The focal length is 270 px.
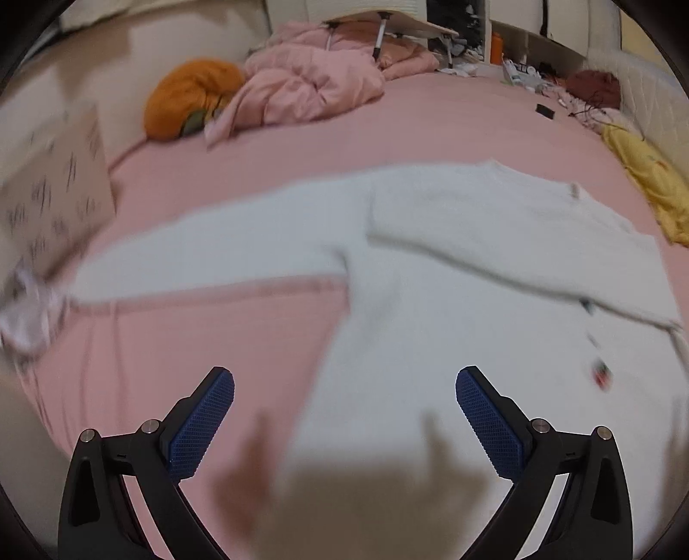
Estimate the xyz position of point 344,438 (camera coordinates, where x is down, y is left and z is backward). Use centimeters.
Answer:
(9.5, 0.0, -15.4)

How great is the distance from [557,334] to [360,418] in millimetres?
181

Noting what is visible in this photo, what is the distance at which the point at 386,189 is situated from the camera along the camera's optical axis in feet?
0.953

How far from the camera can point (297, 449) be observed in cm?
15.0

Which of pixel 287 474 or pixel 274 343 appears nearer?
pixel 287 474

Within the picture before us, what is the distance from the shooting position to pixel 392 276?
0.221m

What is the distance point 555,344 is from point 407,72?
1104 mm

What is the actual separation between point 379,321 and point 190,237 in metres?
0.245

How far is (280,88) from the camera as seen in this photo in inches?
18.10

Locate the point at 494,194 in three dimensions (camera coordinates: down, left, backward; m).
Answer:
(-0.124, -0.190, -0.281)

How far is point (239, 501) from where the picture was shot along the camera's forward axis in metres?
0.131

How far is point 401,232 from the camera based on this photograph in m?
0.245

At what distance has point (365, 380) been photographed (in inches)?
6.91

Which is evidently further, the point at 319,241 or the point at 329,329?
the point at 319,241

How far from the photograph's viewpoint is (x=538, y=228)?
24.3 centimetres

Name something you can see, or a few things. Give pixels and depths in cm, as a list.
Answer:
- pink bed sheet [259, 155]: 41.0 cm
- orange cushion [190, 97]: 47.6 cm
- white sweater [452, 267]: 22.3 cm

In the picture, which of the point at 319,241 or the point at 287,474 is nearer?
the point at 287,474

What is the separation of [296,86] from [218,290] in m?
0.522
